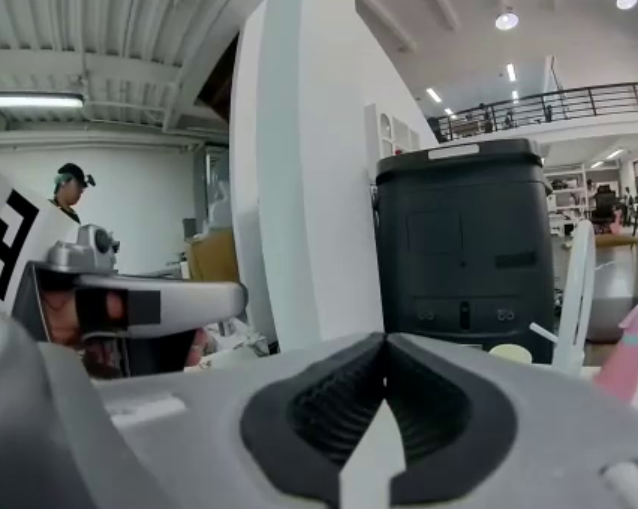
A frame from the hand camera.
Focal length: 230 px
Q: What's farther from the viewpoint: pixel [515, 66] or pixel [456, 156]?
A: pixel [515, 66]
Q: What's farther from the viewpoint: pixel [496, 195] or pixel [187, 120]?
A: pixel [187, 120]
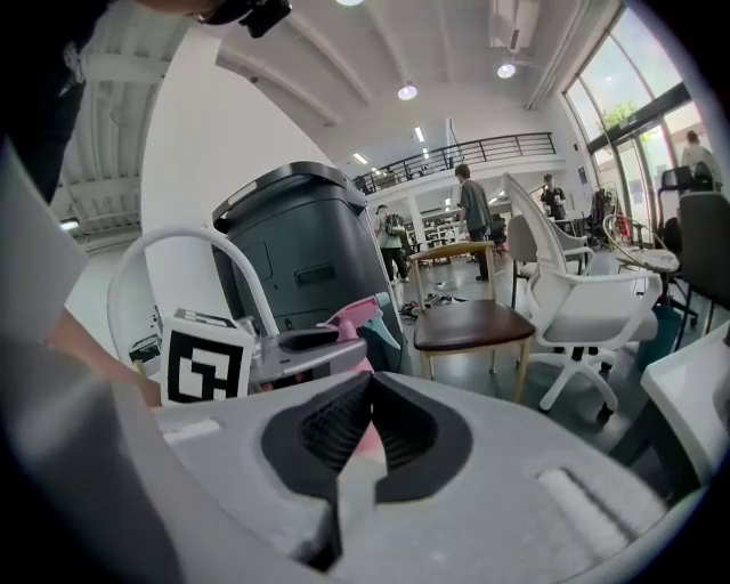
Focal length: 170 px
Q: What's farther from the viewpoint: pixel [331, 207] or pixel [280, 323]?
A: pixel [280, 323]
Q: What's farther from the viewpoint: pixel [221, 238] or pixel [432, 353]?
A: pixel [432, 353]
